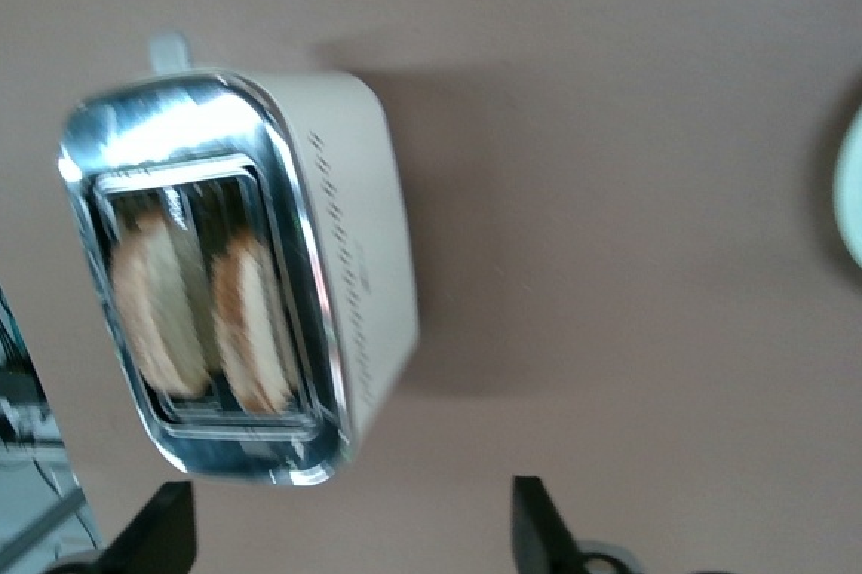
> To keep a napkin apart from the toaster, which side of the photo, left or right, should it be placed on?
Right
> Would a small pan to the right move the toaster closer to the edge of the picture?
Yes
